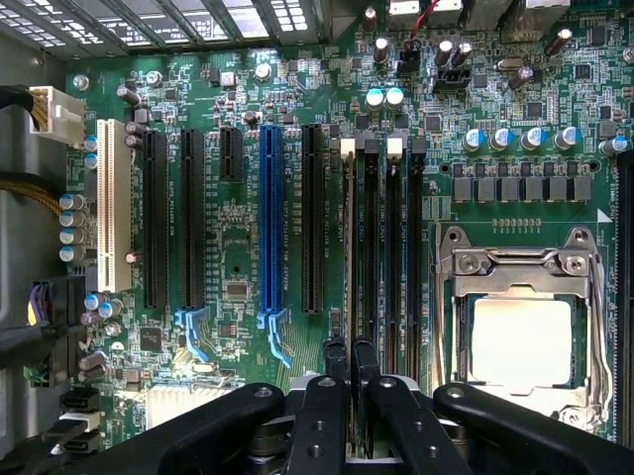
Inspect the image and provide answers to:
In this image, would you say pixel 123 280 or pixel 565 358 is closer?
pixel 565 358

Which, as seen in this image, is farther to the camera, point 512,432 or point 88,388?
point 88,388

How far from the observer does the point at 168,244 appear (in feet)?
0.67

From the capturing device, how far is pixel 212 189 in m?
0.20

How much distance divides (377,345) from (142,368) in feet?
0.41

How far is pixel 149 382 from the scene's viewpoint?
0.677ft

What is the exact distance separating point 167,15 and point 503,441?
19.9 cm

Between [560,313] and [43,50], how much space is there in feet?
0.93

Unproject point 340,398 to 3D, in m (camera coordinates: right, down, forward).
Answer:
(0.006, 0.039, 0.096)

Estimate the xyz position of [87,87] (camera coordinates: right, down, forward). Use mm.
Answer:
(-123, -83, 208)

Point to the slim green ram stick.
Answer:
[347,258]

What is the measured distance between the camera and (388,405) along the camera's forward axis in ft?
0.30

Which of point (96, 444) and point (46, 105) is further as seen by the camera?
point (96, 444)

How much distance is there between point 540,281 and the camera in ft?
0.58

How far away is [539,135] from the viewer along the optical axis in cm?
17.3

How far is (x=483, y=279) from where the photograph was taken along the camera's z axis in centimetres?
17.8

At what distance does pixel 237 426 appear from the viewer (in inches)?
3.44

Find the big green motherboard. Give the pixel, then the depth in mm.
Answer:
[238,233], 199 mm
